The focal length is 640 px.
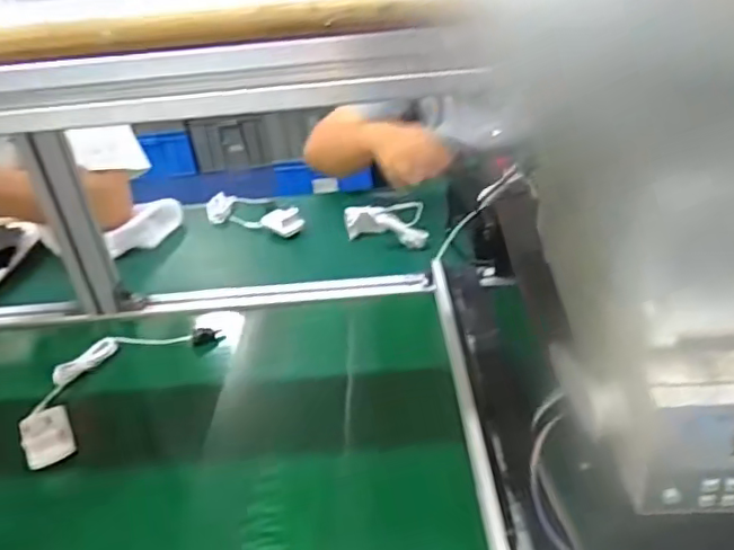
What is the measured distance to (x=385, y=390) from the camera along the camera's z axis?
0.621 m

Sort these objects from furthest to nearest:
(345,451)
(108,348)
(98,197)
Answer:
(98,197) > (108,348) > (345,451)

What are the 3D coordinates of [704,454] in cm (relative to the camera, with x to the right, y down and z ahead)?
(18.4, 9.8, 34.3)

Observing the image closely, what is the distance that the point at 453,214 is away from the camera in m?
1.014

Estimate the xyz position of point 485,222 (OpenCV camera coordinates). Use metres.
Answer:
(0.147, -0.065, 0.793)

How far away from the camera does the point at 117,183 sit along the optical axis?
1.067m

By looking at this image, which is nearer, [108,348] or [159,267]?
[108,348]

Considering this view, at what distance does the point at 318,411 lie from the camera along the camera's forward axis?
0.721 m

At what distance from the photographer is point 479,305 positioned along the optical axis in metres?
0.767

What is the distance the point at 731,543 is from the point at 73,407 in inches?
26.90

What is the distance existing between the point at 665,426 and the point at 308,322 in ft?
1.762

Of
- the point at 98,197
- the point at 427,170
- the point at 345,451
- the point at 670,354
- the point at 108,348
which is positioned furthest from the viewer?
the point at 98,197

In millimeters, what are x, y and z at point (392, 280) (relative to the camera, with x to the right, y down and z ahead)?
(34, 7, 833)

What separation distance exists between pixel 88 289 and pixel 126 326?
0.084 metres

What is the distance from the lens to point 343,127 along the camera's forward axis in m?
1.044

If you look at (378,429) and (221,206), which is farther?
(221,206)

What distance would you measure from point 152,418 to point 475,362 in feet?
1.514

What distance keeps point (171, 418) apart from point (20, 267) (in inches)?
12.94

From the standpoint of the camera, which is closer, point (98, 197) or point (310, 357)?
point (310, 357)

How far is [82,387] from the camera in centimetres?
75.3

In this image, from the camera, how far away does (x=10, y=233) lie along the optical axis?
3.543 feet

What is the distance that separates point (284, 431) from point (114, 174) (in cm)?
57.5

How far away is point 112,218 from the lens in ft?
3.495
